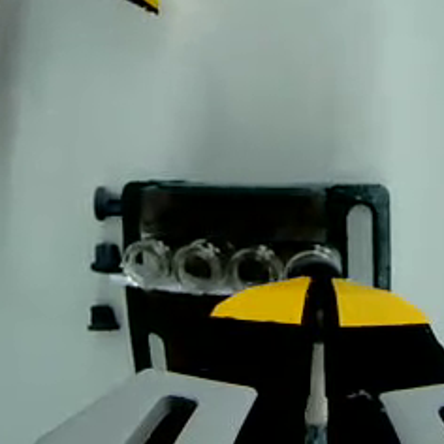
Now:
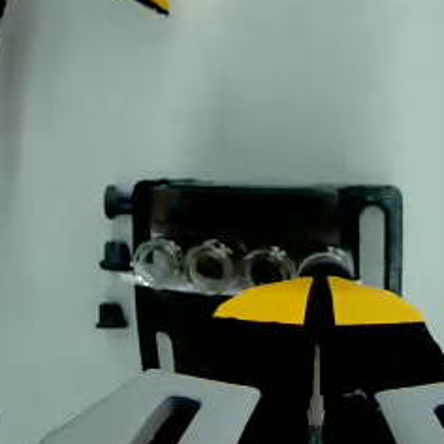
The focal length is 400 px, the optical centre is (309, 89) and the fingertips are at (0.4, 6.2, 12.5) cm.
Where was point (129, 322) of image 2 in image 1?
[121, 324]
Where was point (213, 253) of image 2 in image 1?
[201, 252]
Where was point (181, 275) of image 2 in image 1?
[170, 275]
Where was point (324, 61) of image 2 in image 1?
[312, 59]
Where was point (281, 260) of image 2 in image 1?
[268, 259]
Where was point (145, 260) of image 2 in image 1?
[135, 261]
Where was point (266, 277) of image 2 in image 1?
[253, 276]
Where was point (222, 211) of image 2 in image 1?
[210, 211]
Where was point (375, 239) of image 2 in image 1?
[363, 238]
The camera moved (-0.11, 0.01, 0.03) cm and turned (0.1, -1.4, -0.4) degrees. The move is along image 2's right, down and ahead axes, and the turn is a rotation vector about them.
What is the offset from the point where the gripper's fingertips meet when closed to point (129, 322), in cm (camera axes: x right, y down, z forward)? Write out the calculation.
Match in image 1: (121, 324)
Lens distortion: too large to triangulate
Depth ≈ 18.1 cm
Right of the camera ≈ -10.2 cm
Down from the camera ≈ 13.2 cm
Offset = (right, down, depth) − fingertips = (-10.2, 13.2, 18.1) − (0.4, 6.2, 12.5) = (-10.6, 7.0, 5.6) cm
Is that point where the fingertips would close? no
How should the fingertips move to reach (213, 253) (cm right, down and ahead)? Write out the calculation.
Match in image 1: (201, 252)
Lens distortion: too large to triangulate
Depth ≈ 13.9 cm
Right of the camera ≈ -3.6 cm
Down from the camera ≈ 6.2 cm
Offset = (right, down, depth) − fingertips = (-3.6, 6.2, 13.9) − (0.4, 6.2, 12.5) = (-4.0, 0.0, 1.4) cm
Is that point where the fingertips would close? maybe
